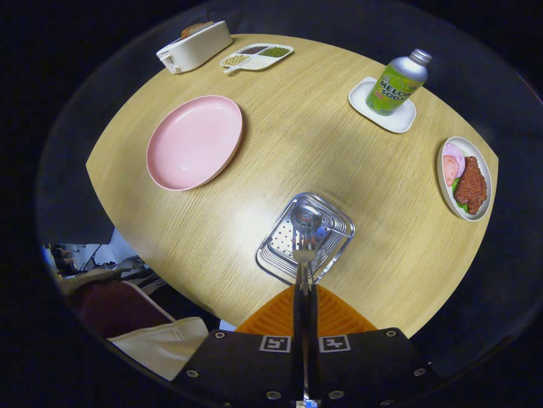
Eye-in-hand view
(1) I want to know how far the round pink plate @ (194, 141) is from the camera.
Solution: 294mm
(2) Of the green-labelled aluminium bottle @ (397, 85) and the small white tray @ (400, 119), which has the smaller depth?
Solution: the green-labelled aluminium bottle
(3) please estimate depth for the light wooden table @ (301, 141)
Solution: 272mm
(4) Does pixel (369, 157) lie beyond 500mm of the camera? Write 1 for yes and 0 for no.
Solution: 0
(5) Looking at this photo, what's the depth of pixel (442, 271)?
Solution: 208mm
